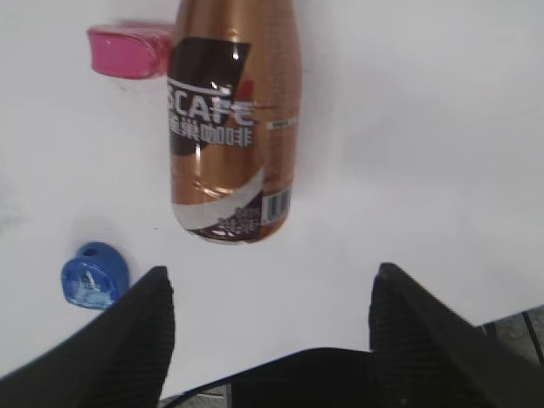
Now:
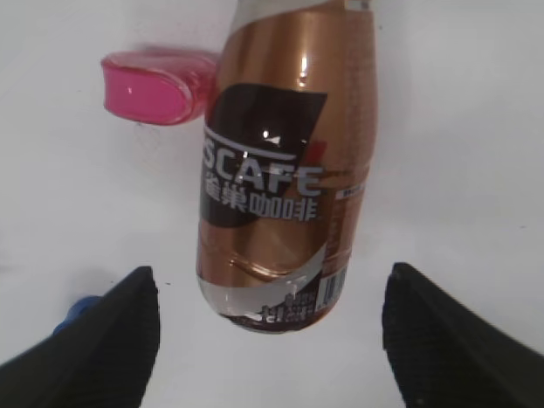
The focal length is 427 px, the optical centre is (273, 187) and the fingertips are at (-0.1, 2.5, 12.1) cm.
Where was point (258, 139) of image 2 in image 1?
[202, 80]
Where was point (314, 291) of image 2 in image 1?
[259, 207]
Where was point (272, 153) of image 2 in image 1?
[213, 91]
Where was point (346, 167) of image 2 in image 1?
[272, 102]
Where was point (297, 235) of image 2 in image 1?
[239, 158]
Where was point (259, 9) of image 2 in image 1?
out of view
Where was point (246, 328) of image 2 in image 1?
[210, 241]
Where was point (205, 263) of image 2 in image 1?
[175, 189]
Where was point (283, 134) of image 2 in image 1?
[220, 75]
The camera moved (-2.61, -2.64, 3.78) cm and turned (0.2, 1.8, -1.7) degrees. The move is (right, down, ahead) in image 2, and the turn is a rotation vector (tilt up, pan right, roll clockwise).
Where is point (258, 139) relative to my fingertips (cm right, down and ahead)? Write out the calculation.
In image 1: (202, 80)
Lens distortion: small
Without the rotation = (202, 80) rotated by (-0.2, -1.8, 1.7) degrees = (191, 79)
Parallax in x = 191 - 258 = -67 px
Pixels from centre = 191 - 273 = -82 px
Depth = (focal length * move right - pixels from centre * move ahead) / parallax = (427 * (-2.61) - (-82) * 3.78) / (-67) = (-1114.47 - (-309.96)) / (-67) = -804.51 / (-67) = 12.0 cm
Right of the camera = (x - centre x) * depth / focal length = (258 - 273) * 12.0 / 427 = -0.4 cm
Down from the camera = (y - centre y) * depth / focal length = (139 - 187) * 12.0 / 427 = -1.3 cm
Offset = (right, down, depth) - fingertips = (-0.4, -1.3, 12.0) - (-0.1, 2.5, 12.1) = (-0.3, -3.8, -0.1) cm
Is that point where the fingertips would close? no
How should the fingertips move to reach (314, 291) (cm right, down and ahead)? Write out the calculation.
In image 1: (259, 207)
Lens distortion: small
Without the rotation = (259, 207) rotated by (-0.2, -1.8, 1.7) degrees = (245, 208)
Parallax in y = 208 - 291 = -83 px
Pixels from centre = 208 - 187 = 21 px
Depth = (focal length * move down - pixels from centre * move ahead) / parallax = (427 * (-2.64) - 21 * 3.78) / (-83) = (-1127.28 - 79.38) / (-83) = -1206.66 / (-83) = 14.5 cm
Right of the camera = (x - centre x) * depth / focal length = (314 - 273) * 14.5 / 427 = 1.4 cm
Down from the camera = (y - centre y) * depth / focal length = (291 - 187) * 14.5 / 427 = 3.5 cm
Offset = (right, down, depth) - fingertips = (1.4, 3.5, 14.5) - (-0.1, 2.5, 12.1) = (1.5, 1.0, 2.4) cm
Is that point where the fingertips would close? no
